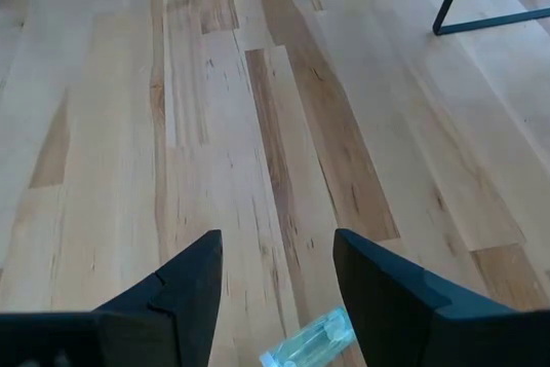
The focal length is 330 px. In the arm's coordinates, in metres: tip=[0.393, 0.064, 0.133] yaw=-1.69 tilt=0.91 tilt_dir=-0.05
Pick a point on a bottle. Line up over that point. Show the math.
Bottle: at (305, 353)
Spot straight below the gripper: (286, 316)
Error right in the image ≈ 0.011 m
Error up in the image ≈ -0.023 m
Image right, in the arm's axes = (cos(yaw), sin(yaw)) = (cos(-1.69), sin(-1.69)) = (-0.119, -0.993)
Image up, in the arm's axes = (-sin(yaw), cos(yaw)) = (0.993, -0.119)
Move = error right * image right + error up * image up = 0.011 * (-0.119, -0.993) + (-0.023) * (0.993, -0.119) = (-0.024, -0.008) m
Goal = tip + move = (0.393, 0.064) + (-0.024, -0.008) = (0.369, 0.056) m
Distance to move = sqrt((-0.024)^2 + (-0.008)^2) = 0.025 m
Lined up before the move (within 0.02 m)? 0.025 >= 0.02, so no
